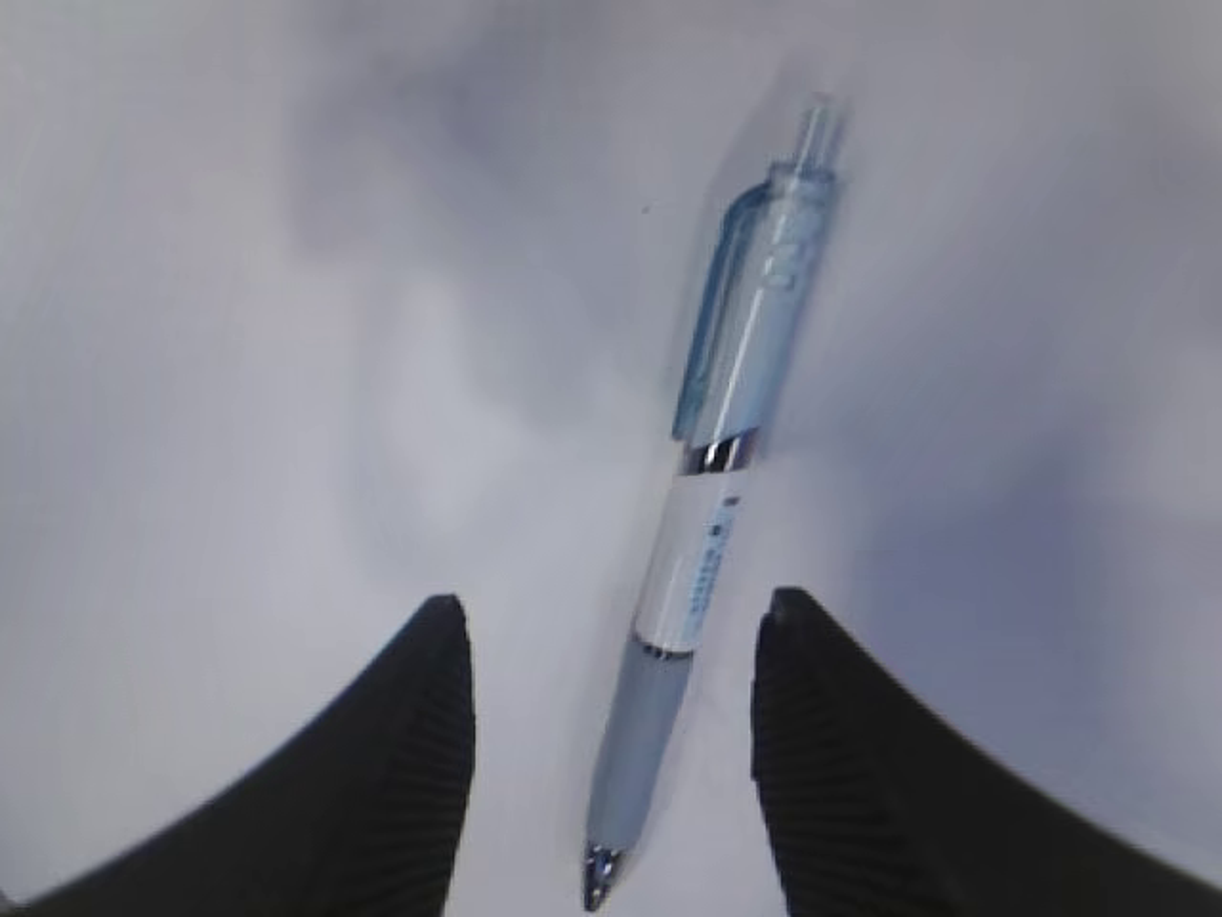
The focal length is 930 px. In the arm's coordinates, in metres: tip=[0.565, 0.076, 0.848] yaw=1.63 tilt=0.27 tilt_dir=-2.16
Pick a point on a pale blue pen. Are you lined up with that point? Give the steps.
Pale blue pen: pixel (711, 516)
Where the gripper would land: (657, 495)
Error right in the image ≈ 0.010 m
Error up in the image ≈ -0.002 m
Image right, in the arm's axes = (cos(yaw), sin(yaw)) = (cos(1.63), sin(1.63)) = (-0.059, 0.998)
Image up, in the arm's axes = (-sin(yaw), cos(yaw)) = (-0.998, -0.059)
Move = error right × image right + error up × image up = 0.010 × (-0.059, 0.998) + (-0.002) × (-0.998, -0.059) = (0.001, 0.010) m
Goal = tip + move = (0.565, 0.076) + (0.001, 0.010) = (0.566, 0.086) m
Length of the move = √(0.001² + 0.010²) = 0.010 m
Lined up (within 0.02 m)? 0.010 < 0.02, so yes
